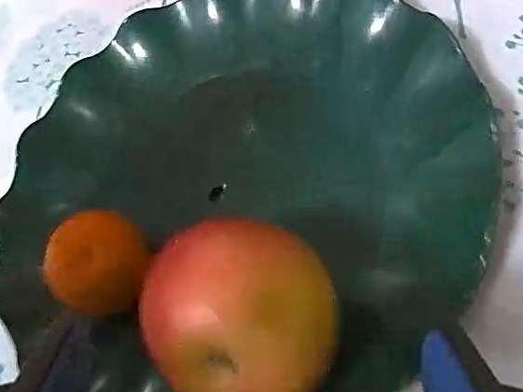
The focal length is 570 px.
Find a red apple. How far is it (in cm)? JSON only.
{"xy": [234, 301], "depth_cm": 17.2}
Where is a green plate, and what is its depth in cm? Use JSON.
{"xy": [297, 99], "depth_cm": 27.2}
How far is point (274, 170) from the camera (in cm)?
25.8
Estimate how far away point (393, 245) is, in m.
0.217
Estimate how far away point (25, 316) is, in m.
0.249
